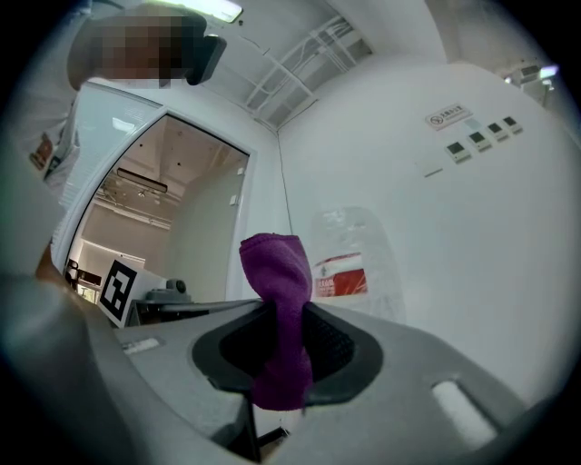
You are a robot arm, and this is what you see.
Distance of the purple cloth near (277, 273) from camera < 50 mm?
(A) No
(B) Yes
A
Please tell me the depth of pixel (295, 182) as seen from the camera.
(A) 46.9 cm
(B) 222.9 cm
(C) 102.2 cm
C
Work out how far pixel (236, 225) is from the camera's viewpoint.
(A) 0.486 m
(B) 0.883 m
B
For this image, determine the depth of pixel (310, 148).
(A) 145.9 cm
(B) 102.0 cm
B
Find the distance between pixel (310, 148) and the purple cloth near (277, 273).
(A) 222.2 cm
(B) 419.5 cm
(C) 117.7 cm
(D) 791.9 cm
C
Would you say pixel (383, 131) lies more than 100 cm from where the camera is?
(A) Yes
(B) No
B
